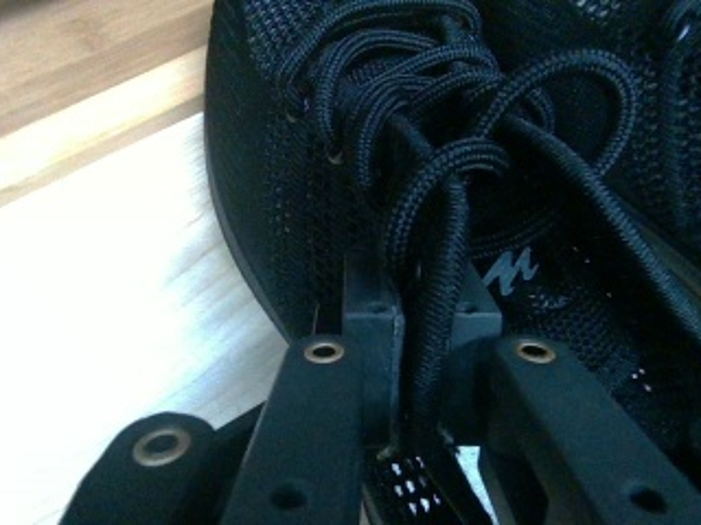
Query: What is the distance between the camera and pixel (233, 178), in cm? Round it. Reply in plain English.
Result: Pixel (233, 178) appears at a camera distance of 16 centimeters.
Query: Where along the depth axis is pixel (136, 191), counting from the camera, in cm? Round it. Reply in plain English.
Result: From the lens, pixel (136, 191) is about 18 centimeters away.
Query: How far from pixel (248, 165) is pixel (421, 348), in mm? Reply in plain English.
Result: Straight-line distance, pixel (421, 348) to pixel (248, 165): 102 millimeters.
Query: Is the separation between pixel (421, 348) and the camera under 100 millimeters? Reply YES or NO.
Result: YES.
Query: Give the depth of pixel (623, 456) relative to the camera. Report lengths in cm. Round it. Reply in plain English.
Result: Along the camera's viewing axis, pixel (623, 456) is 5 centimeters out.
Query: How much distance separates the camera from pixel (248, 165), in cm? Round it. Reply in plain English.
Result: Measured from the camera, pixel (248, 165) is 16 centimeters away.
